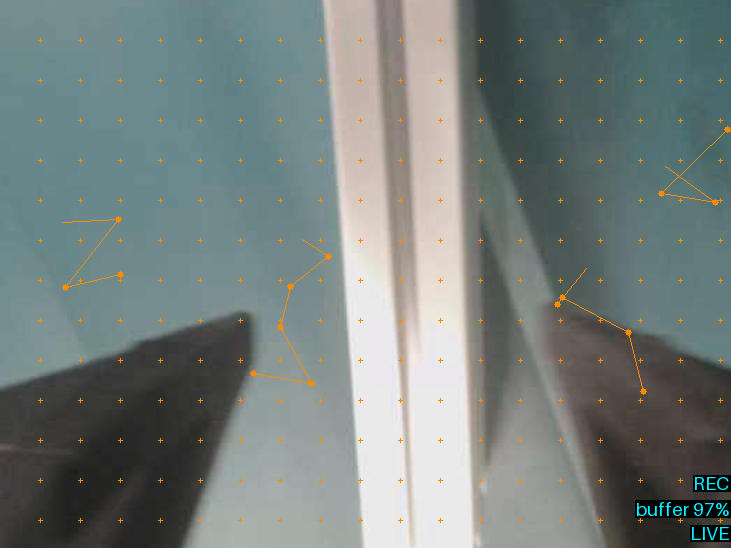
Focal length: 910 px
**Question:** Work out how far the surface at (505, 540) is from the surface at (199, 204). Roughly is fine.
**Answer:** 14 cm

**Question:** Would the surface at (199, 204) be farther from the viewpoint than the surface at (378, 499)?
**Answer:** yes

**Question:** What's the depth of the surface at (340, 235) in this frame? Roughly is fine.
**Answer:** 27 cm

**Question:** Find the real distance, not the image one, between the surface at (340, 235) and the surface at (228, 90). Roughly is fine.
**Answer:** 5 cm

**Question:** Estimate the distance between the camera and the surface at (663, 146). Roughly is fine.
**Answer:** 24 cm

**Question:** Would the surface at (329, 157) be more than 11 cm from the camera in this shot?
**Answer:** yes

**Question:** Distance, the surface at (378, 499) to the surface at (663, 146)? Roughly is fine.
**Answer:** 12 cm

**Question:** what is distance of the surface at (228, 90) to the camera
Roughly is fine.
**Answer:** 26 cm

